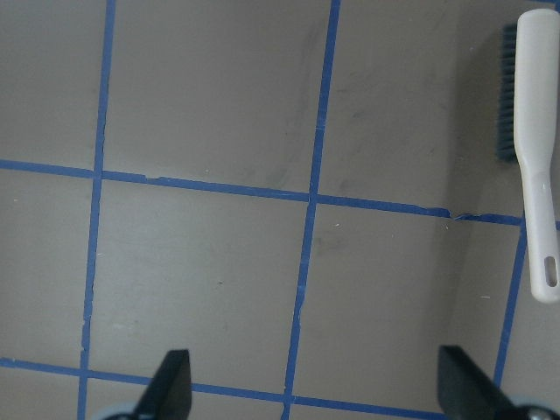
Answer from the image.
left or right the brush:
right
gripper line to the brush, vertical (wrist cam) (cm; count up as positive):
+19.7
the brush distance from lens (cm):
38.1
